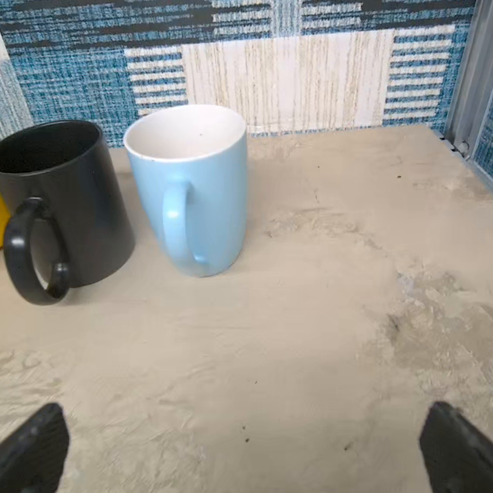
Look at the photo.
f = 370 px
Question: The gripper's maximum opening is 4.4 inches. Is the black mug too wide to go between the fingers? Reply YES or NO.
Answer: NO

Question: To sit in the horizontal centre of the image, should the black mug move right or left?
Answer: right

